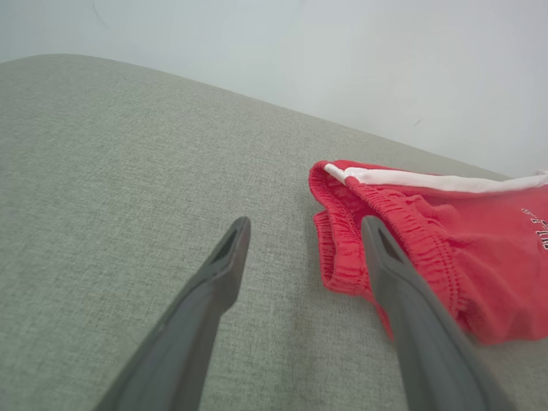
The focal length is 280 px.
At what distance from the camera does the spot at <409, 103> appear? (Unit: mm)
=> 503 millimeters or so.
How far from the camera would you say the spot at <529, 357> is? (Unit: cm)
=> 15.2 centimeters.
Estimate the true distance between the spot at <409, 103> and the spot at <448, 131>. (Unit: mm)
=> My estimate is 108 millimeters.
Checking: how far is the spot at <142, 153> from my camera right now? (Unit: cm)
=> Its depth is about 21.9 centimeters.
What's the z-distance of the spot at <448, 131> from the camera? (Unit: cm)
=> Maybe 52.5 centimeters.
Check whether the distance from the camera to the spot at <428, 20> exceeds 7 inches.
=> yes
